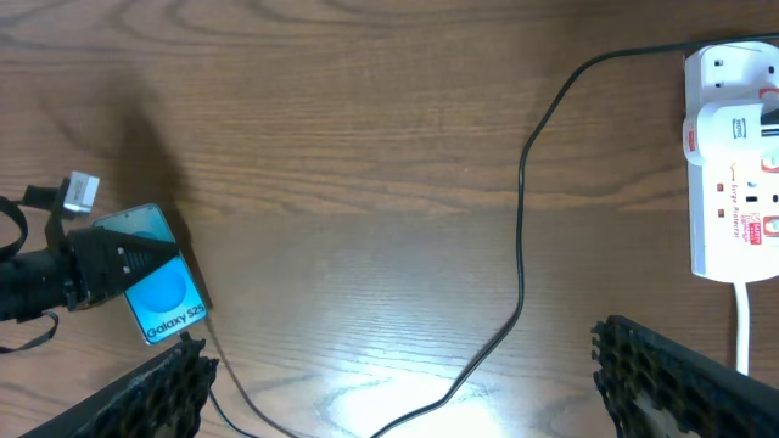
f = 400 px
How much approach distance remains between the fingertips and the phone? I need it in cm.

~28.4 centimeters

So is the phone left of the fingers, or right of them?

Left

